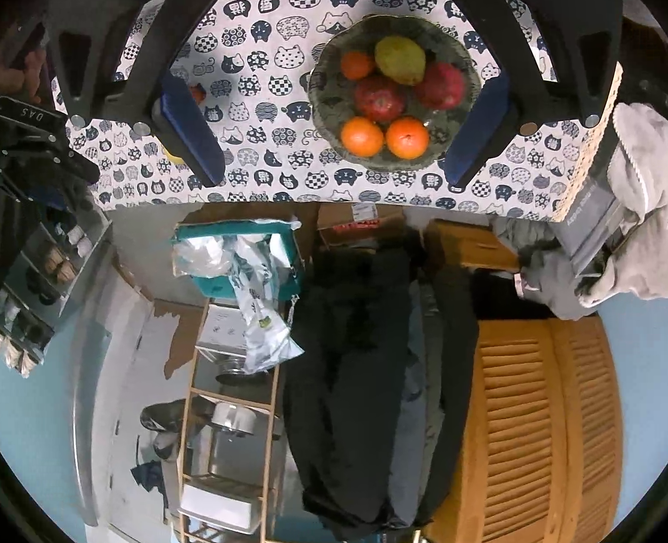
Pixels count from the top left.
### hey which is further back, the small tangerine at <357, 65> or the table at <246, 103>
The table is more distant.

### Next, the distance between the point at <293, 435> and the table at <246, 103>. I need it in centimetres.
About 86.2 centimetres apart.

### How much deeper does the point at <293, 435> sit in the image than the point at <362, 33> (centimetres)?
The point at <293, 435> is farther by 46.9 centimetres.

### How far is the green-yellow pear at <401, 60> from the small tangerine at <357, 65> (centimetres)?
Approximately 5.8 centimetres.

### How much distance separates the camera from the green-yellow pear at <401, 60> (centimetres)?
The camera is 23.1 centimetres from the green-yellow pear at <401, 60>.

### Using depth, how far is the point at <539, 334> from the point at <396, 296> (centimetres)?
Around 53.5 centimetres, point to point.

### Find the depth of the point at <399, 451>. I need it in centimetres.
It's roughly 45.8 centimetres from the lens.

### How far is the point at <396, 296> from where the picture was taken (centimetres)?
It's about 59.1 centimetres away.

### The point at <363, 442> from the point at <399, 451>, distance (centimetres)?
I'd say 8.3 centimetres.

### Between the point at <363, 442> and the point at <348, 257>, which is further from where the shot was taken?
The point at <348, 257> sits farther back.

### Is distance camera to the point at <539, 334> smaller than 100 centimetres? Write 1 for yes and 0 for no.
1

